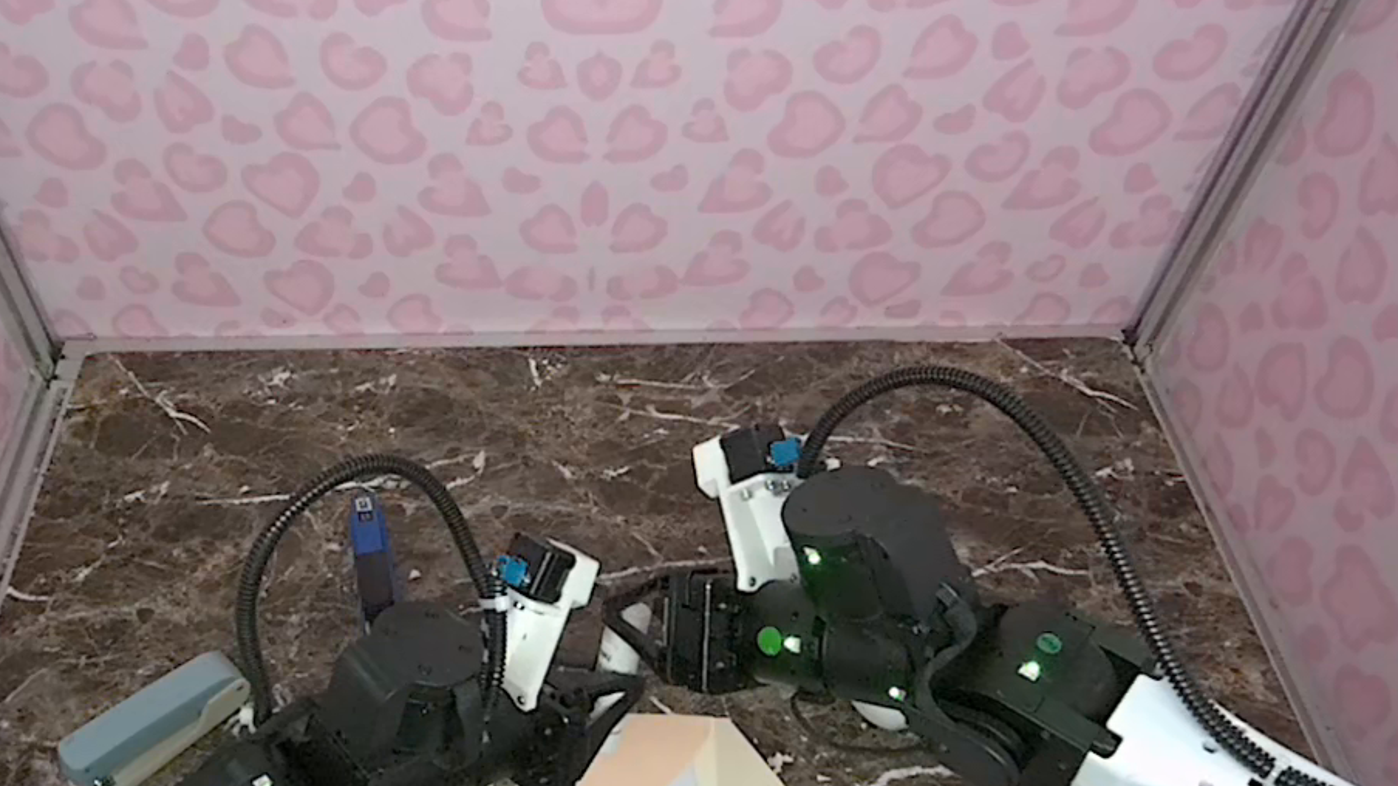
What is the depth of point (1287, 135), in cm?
104.4
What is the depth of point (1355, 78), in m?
0.960
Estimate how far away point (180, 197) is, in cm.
113.0
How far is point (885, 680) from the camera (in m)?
0.566
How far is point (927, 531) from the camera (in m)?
0.530
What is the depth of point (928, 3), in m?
0.987
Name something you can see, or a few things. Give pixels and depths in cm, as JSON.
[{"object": "grey blue rectangular box", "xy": [96, 763], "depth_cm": 87.6}]
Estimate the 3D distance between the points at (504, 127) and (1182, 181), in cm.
66.2
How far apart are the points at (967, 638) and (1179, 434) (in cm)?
82.5
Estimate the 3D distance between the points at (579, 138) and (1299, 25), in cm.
61.7
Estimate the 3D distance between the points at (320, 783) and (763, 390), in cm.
72.5
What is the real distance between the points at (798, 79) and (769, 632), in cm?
61.1
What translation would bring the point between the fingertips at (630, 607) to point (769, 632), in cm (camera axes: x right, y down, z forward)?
6.5, -0.2, -10.7
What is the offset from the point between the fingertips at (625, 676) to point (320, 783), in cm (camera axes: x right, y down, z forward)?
-16.6, 2.4, -14.7
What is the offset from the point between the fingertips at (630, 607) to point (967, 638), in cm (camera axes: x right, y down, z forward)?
14.2, -1.2, -18.5
